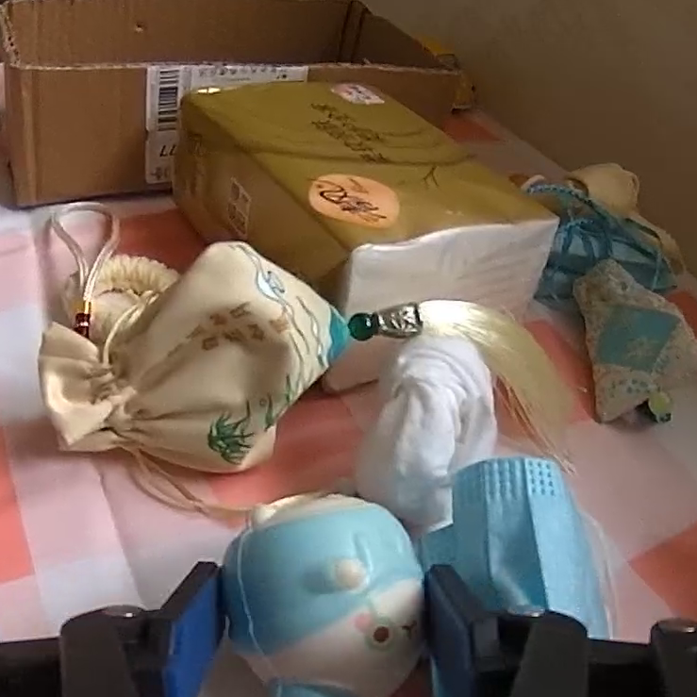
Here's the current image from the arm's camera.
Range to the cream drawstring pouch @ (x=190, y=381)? 18.1 centimetres.
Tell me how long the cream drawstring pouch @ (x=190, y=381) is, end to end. 8.0 centimetres.
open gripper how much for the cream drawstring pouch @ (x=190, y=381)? 5.2 centimetres.
